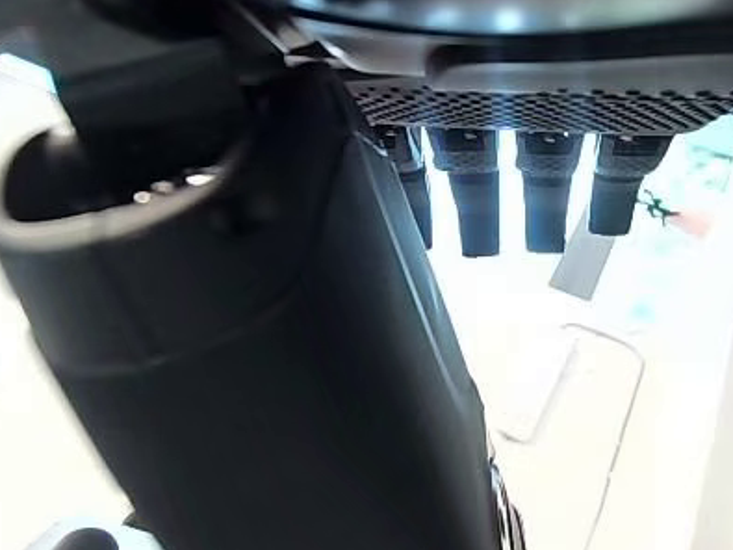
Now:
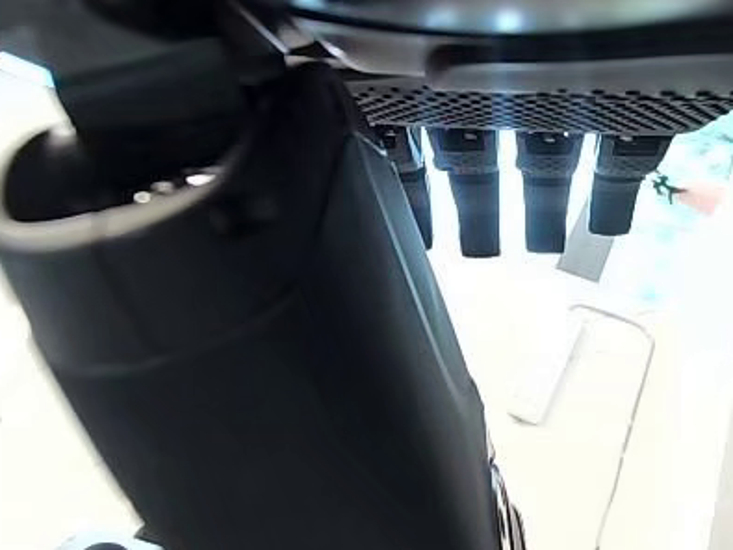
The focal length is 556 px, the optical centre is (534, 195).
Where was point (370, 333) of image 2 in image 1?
on the gripper
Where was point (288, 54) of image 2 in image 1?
on the gripper
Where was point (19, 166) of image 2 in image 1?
on the gripper
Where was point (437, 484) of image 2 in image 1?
on the gripper
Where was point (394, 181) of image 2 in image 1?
on the gripper
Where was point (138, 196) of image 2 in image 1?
on the gripper
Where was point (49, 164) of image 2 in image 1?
on the gripper
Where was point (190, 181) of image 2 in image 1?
on the gripper
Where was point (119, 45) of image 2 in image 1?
on the gripper
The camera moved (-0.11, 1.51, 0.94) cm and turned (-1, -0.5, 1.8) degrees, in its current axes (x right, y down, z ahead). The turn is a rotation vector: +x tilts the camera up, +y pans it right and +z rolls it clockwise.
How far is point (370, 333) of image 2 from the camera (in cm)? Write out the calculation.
Match in image 1: it moves with the camera, so can't triangulate
Estimated depth ≈ 5.7 cm
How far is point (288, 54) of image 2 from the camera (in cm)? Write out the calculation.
Match in image 1: it moves with the camera, so can't triangulate
Estimated depth ≈ 5.5 cm
